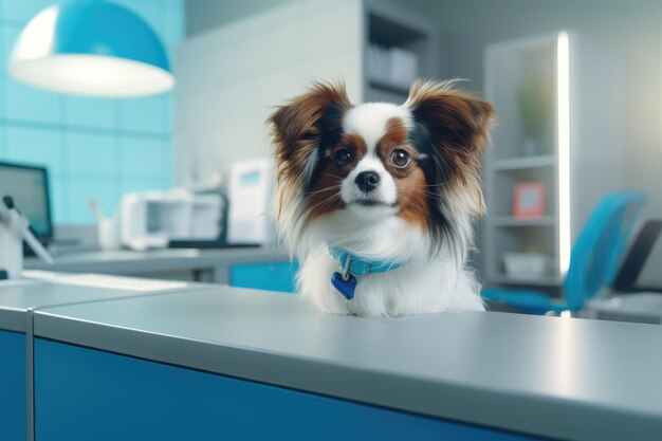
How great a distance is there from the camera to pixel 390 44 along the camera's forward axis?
4.30 m

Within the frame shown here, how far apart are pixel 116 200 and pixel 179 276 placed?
2.85m

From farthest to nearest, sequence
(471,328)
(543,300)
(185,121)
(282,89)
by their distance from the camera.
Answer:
(185,121) → (282,89) → (543,300) → (471,328)

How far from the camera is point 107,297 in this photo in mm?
994

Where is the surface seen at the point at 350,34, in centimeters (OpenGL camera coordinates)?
(13, 120, -356)

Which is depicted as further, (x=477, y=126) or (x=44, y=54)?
(x=44, y=54)

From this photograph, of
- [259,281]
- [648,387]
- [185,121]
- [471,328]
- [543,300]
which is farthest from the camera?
[185,121]

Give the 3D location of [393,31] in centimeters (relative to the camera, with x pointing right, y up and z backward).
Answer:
(46, 139, -407)

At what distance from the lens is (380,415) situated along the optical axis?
52 centimetres

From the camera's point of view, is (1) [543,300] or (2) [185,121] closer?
(1) [543,300]

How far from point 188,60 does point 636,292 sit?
3.75 meters

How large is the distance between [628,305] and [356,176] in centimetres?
189

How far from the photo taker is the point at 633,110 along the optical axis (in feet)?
10.9

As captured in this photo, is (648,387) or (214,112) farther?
(214,112)

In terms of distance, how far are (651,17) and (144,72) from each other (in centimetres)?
288

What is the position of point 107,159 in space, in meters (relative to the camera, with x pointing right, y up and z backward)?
(-1.99, 0.54, -4.92)

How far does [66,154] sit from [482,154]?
459 centimetres

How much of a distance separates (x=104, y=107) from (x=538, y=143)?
3.62 meters

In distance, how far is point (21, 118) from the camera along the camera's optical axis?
4.43 m

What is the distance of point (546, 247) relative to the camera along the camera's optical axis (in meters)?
3.62

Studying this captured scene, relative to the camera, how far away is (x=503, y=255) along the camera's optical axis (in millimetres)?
3660

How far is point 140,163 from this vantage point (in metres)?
5.12

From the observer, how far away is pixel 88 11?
2.34 m
